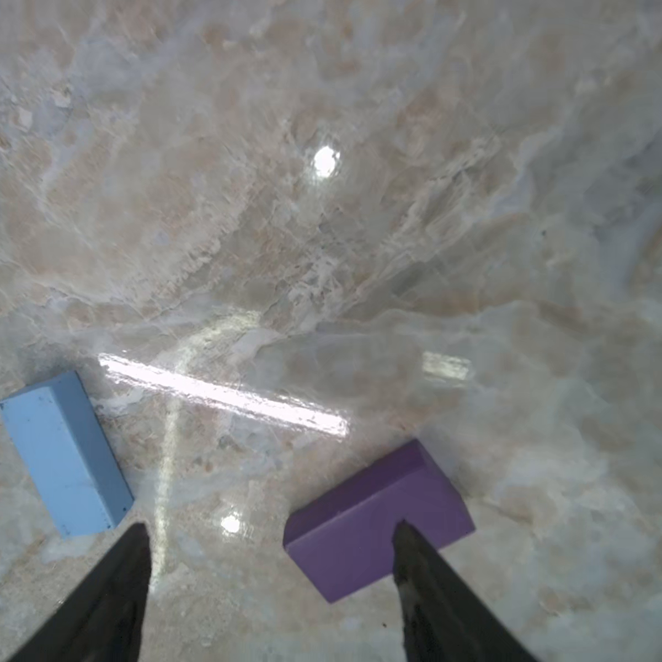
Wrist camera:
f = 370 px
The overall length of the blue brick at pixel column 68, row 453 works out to 6 centimeters.
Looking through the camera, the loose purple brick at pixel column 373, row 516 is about 13 centimeters away.
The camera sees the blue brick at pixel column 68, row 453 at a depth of 15 centimeters.
